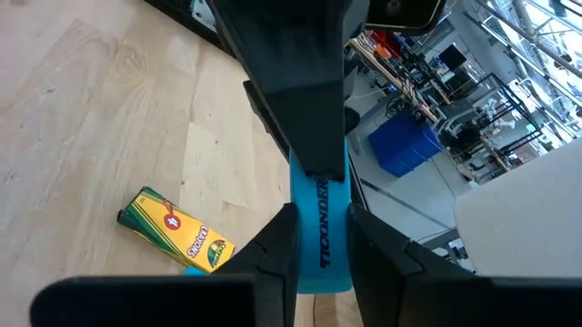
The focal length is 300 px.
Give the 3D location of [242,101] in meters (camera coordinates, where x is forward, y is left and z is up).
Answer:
(0.458, 0.078, 0.100)

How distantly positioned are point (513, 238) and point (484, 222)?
2.3cm

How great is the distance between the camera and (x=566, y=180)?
7.59 inches

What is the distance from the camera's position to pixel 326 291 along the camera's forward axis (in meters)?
0.099

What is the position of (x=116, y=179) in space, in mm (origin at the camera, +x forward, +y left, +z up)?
(249, 149, -12)

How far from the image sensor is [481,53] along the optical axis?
4255mm

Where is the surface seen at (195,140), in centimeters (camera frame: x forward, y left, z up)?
(33.9, 11.1, 2.9)

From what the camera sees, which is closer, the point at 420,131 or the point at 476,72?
the point at 420,131

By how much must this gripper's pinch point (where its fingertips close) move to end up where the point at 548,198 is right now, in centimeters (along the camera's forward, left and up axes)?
(8.6, -16.1, -0.4)

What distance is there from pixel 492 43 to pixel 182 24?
504.7cm

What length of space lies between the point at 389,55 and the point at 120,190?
2945 mm

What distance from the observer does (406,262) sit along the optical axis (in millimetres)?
64

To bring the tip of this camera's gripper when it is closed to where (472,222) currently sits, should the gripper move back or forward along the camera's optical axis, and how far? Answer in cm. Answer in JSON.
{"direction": "forward", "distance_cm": 11.7}

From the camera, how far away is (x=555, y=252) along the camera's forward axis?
180mm

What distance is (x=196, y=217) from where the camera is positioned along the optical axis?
0.921ft

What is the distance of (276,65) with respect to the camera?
97mm

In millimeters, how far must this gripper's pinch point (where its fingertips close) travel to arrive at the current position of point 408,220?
3118

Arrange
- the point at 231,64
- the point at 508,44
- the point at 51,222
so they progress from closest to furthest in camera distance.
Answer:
the point at 51,222, the point at 231,64, the point at 508,44

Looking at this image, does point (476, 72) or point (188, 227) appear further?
point (476, 72)

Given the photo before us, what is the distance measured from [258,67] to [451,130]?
488.0 centimetres

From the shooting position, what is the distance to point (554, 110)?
13.493 ft

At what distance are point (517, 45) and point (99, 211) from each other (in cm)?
545.2

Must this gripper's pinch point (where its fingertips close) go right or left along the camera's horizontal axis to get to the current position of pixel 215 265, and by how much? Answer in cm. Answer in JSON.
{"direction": "left", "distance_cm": 7.6}

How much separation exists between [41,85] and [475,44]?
5215 mm

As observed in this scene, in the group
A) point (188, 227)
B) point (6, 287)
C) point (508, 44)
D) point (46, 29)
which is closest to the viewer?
point (6, 287)

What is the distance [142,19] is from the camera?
40.0 centimetres

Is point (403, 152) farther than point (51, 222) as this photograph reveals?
Yes
